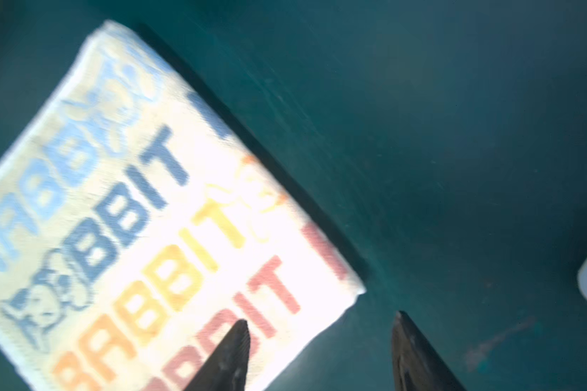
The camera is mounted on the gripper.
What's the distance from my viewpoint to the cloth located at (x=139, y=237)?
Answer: ~185 mm
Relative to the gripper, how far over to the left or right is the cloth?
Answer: left by 130 mm
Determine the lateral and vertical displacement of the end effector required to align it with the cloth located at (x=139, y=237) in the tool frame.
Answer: left by 130 mm / down by 23 mm
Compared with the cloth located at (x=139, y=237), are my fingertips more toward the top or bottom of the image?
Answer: bottom
